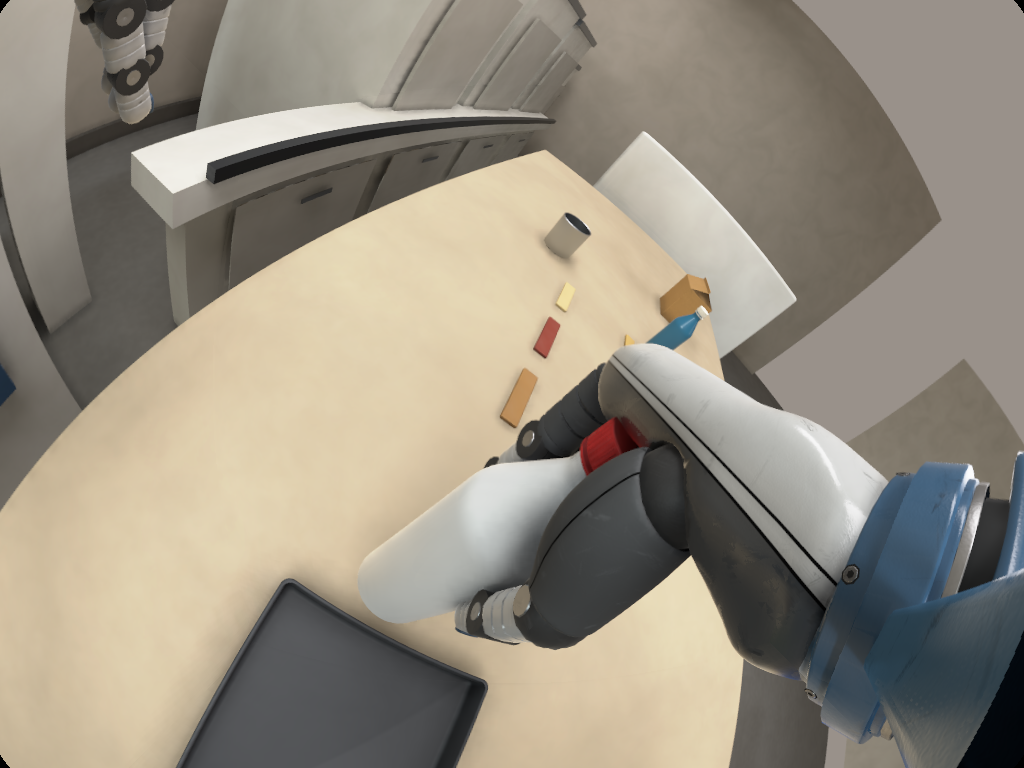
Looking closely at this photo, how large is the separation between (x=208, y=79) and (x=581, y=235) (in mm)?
2405

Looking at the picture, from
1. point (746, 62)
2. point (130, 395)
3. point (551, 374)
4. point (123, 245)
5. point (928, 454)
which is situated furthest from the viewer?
point (928, 454)

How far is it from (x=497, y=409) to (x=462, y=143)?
2.268m

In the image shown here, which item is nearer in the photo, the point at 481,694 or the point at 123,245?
the point at 481,694

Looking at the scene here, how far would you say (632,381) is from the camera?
13.6 cm

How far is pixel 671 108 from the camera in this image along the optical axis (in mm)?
3291

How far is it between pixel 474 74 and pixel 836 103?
14.189 ft

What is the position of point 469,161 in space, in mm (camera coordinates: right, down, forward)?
(-300, -1570, 2365)

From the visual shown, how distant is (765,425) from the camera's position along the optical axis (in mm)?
77

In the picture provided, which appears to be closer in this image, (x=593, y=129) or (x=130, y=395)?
(x=130, y=395)

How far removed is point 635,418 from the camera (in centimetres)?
12.5

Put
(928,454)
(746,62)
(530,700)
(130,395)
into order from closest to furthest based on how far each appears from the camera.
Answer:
(130,395), (530,700), (746,62), (928,454)

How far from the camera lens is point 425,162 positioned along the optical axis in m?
1.773

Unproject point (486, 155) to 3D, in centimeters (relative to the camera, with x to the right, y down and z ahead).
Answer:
(-19.7, -176.4, 257.7)

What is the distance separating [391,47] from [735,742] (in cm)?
395.9

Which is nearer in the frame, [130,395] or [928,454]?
[130,395]

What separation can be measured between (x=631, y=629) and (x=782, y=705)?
10.206ft

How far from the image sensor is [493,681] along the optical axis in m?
0.325

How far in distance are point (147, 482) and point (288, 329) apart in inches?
9.99

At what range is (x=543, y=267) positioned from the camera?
0.877 meters

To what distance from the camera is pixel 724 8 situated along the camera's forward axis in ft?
7.346

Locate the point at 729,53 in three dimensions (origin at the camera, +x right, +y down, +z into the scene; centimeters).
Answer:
(242.1, -367.9, 259.8)

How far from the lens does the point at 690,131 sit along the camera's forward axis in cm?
338.7
